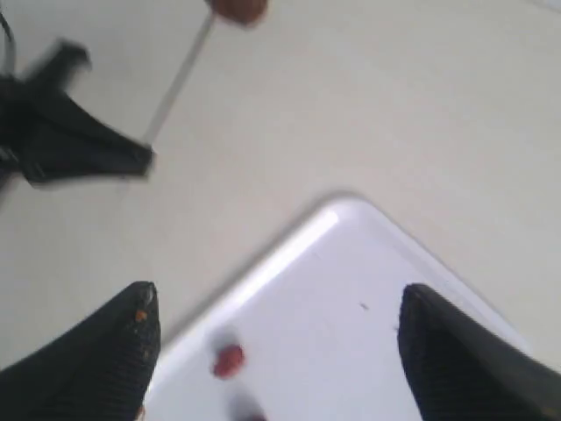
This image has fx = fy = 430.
depth of pixel [186, 227]
(A) 1472mm (B) 971mm (C) 641mm (D) 423mm
Answer: (D)
What's the as-the-crow-flies distance from the tray date at [229, 360] to pixel [493, 127]?
(A) 188mm (B) 274mm (C) 397mm
Answer: (B)
How far away from the viewer does the tray date at [229, 360] sit?
(A) 220mm (B) 333mm (C) 504mm (D) 146mm
Answer: (B)
